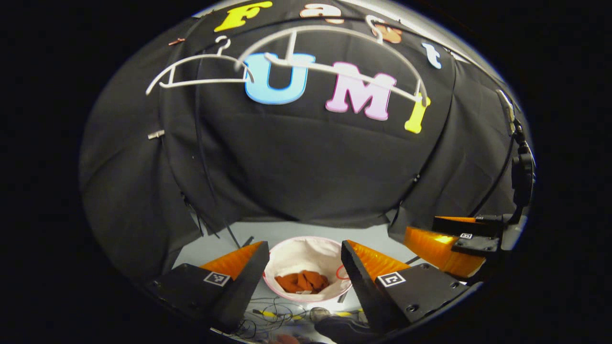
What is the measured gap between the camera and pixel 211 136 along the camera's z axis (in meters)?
0.693

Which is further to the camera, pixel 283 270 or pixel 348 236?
pixel 348 236

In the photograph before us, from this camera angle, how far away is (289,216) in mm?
1110

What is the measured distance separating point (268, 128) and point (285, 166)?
0.258 meters

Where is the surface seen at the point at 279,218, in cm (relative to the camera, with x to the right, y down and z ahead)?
(-20.0, 38.1, 112.8)

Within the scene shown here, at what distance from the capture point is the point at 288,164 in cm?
82.5

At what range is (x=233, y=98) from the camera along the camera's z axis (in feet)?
1.911

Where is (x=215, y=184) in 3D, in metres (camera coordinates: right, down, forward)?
(-0.581, 0.065, 0.865)

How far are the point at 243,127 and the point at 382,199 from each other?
43.79 inches

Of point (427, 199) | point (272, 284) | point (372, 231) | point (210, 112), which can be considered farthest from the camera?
point (372, 231)

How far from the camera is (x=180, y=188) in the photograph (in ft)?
2.574

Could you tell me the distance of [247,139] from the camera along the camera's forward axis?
720 millimetres

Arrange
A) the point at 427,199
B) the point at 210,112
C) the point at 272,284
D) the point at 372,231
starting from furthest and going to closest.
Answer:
the point at 372,231 → the point at 427,199 → the point at 210,112 → the point at 272,284

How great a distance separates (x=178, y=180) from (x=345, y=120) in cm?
110.1

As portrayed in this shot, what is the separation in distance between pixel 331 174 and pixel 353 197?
11.69 inches

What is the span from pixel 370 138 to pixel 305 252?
29.50 inches

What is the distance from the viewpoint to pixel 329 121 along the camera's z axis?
2.271 ft

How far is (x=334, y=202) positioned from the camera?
103.5 centimetres

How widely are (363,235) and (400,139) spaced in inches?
35.97

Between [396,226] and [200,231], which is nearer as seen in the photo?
[200,231]

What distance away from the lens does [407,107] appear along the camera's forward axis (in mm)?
627

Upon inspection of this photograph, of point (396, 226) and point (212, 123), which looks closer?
point (212, 123)

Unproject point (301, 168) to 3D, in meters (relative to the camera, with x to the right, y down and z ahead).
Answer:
(-0.019, -0.040, 0.846)
